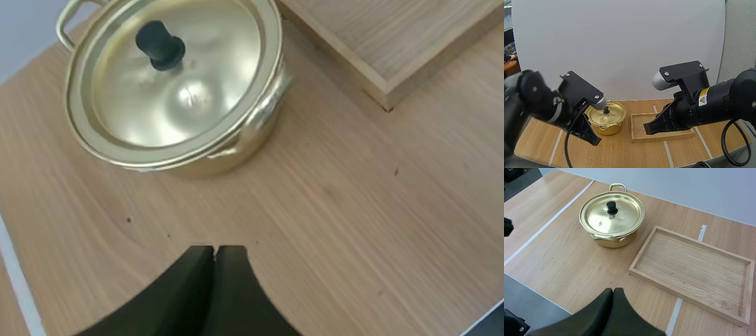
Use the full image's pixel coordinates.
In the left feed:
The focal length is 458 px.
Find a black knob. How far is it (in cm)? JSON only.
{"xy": [162, 44], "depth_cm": 26.9}
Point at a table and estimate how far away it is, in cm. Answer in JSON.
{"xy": [351, 211], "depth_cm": 29.4}
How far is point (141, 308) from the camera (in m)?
0.09
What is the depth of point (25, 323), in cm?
32.0
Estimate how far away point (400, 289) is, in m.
0.27
